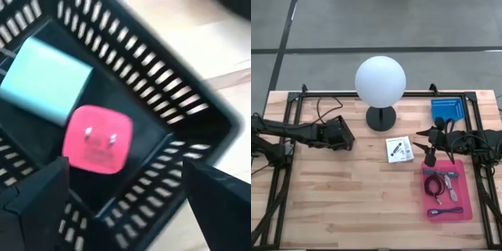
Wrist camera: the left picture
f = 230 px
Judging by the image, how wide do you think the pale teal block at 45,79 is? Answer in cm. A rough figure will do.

5

